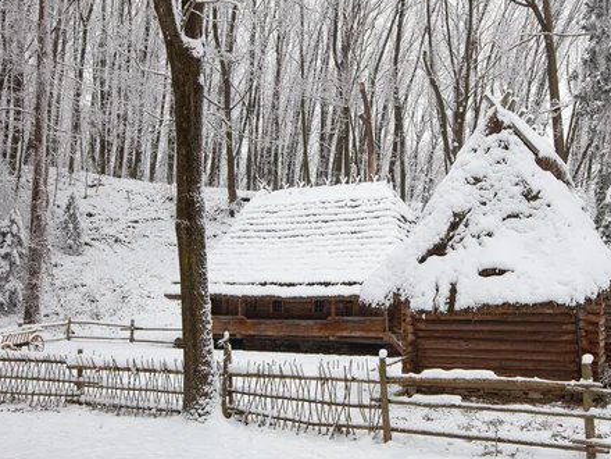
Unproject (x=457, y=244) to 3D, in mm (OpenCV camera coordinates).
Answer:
(3134, 302, 11468)

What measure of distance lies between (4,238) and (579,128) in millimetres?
24688

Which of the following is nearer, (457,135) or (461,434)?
(461,434)

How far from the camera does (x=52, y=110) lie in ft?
85.6

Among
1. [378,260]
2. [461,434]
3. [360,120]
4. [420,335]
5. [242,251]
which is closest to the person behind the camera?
[461,434]

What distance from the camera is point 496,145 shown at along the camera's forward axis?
12157 millimetres

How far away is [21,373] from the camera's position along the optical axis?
11409 millimetres

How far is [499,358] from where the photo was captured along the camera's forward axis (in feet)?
36.9

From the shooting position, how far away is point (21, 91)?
74.4 ft

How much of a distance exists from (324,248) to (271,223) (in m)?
2.97

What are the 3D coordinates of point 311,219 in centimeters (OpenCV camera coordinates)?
(23, -36, 1923)

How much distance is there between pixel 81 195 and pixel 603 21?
84.0 feet

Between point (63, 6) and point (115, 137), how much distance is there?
1221cm

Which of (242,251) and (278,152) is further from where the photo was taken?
(278,152)

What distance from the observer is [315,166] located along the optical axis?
133 feet

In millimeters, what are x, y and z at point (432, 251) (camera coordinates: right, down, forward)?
(2645, 448, 11614)

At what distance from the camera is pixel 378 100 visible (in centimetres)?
3091

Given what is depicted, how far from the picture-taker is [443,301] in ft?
35.4

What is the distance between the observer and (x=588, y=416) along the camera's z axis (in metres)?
7.09

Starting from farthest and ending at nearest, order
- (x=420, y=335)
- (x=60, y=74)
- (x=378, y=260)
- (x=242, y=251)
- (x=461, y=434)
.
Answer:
(x=60, y=74)
(x=242, y=251)
(x=378, y=260)
(x=420, y=335)
(x=461, y=434)

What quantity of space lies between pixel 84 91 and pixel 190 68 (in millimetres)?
22018

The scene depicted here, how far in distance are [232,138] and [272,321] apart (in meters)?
17.7

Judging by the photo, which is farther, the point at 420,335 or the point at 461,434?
the point at 420,335
